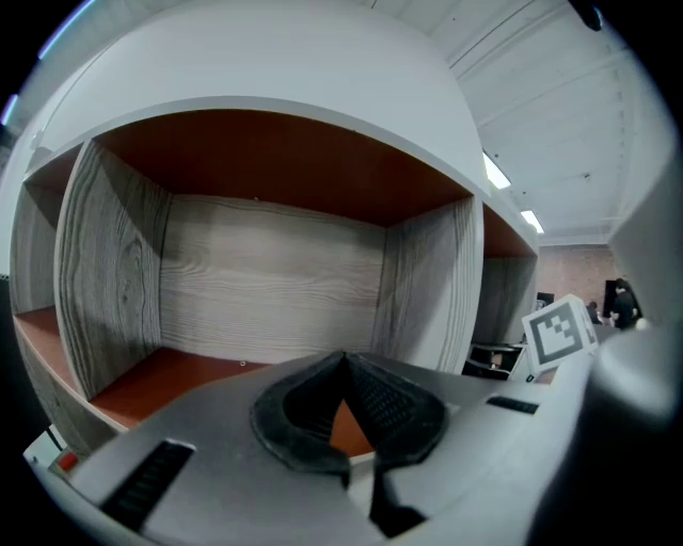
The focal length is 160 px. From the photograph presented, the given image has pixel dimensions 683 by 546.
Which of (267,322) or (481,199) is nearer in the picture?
(481,199)

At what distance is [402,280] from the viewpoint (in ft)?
0.59

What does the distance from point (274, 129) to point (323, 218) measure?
129 millimetres

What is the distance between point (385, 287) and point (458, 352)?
0.401 feet

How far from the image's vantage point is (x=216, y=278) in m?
0.16

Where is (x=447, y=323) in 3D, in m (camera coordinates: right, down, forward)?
(0.087, 0.041, 0.114)

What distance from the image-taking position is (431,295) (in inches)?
5.35

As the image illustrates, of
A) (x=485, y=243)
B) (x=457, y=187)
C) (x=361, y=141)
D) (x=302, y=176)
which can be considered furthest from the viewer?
(x=485, y=243)

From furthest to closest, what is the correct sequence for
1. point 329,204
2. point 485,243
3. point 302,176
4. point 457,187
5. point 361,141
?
1. point 485,243
2. point 329,204
3. point 302,176
4. point 457,187
5. point 361,141

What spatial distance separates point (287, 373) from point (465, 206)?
0.17 meters

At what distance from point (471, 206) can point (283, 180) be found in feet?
0.52

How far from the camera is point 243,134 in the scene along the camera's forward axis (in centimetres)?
7.0

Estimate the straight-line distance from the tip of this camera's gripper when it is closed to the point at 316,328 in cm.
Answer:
10.0

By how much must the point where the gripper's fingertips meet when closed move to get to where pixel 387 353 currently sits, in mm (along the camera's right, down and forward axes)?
(50, 47, 73)

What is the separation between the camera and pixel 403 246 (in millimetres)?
183

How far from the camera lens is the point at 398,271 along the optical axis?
7.44 inches

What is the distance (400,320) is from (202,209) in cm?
27.1

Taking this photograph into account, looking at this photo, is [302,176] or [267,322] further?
[267,322]

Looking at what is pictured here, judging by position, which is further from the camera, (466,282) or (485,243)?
(485,243)

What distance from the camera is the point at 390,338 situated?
185mm

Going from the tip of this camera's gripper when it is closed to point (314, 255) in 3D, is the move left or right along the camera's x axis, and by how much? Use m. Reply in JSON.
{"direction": "left", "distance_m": 0.041}

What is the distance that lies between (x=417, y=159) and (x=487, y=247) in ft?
0.78

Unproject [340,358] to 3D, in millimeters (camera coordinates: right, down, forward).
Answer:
(0, 58, 100)

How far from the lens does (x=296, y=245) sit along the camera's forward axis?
0.620 ft

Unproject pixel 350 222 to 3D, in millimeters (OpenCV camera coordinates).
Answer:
(13, -67, 207)

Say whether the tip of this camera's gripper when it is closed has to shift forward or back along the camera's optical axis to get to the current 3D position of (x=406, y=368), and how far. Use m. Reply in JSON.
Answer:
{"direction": "back", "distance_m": 0.030}

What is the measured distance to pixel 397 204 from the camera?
0.15 metres
